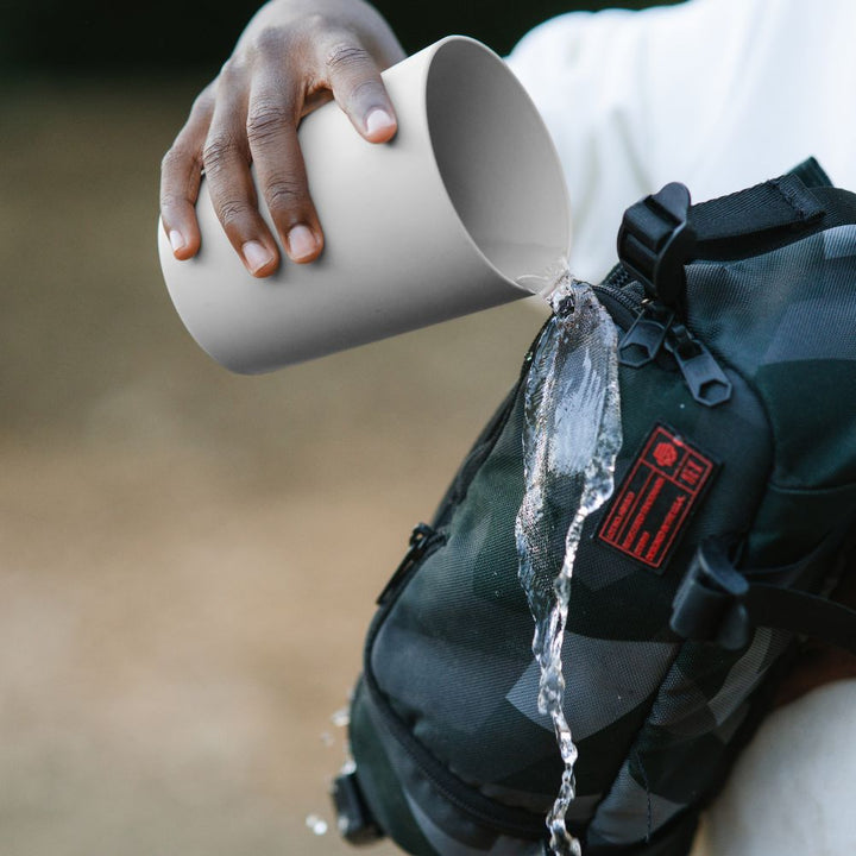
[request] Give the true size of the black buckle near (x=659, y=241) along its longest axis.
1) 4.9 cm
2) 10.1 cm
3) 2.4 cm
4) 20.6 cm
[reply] 1
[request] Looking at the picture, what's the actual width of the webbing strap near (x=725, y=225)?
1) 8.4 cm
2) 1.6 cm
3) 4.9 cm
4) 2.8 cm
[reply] 4
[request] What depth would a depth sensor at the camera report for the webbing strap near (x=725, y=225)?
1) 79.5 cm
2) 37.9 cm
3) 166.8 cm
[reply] 1
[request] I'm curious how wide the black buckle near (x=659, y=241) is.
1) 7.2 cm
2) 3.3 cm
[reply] 2
